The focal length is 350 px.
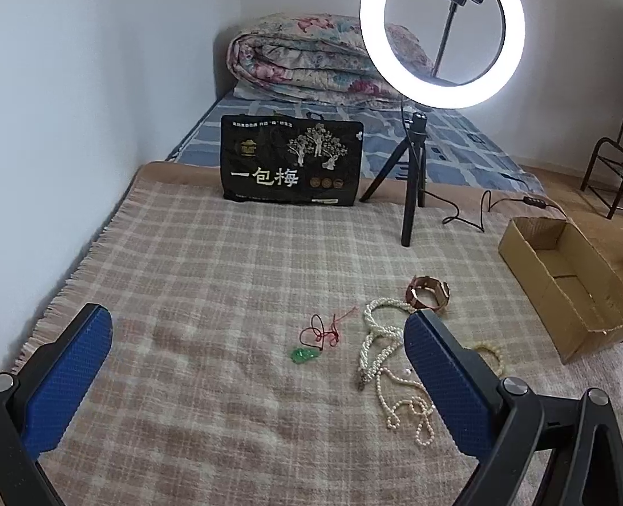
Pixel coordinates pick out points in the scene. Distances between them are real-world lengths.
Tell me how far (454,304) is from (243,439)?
318 mm

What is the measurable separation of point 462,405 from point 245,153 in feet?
1.750

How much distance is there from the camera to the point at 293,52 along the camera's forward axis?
3.474 ft

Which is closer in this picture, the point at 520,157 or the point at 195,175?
the point at 195,175

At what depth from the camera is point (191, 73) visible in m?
0.843

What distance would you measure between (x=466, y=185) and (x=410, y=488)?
696mm

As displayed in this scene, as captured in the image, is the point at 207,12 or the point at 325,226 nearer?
the point at 325,226

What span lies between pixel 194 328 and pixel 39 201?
246 millimetres

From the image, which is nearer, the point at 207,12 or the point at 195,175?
the point at 195,175

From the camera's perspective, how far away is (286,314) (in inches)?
16.18

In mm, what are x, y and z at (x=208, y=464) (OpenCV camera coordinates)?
(-80, 189, 259)

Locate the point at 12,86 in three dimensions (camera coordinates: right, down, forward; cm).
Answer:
(-31.0, -16.9, 23.8)

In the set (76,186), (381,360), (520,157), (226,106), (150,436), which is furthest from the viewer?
(520,157)

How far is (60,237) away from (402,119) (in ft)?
3.585

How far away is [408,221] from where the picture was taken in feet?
1.809

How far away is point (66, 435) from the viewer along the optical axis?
239mm

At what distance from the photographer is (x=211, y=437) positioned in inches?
10.99

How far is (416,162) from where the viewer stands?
52.5cm

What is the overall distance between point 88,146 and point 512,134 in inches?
81.65

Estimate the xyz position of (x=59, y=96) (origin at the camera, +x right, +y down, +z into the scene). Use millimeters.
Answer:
(-313, -192, 324)

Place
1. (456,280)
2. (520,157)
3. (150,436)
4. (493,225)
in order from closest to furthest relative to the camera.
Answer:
(150,436), (456,280), (493,225), (520,157)

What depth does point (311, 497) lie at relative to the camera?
0.250 metres

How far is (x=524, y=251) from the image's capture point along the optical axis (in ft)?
1.558
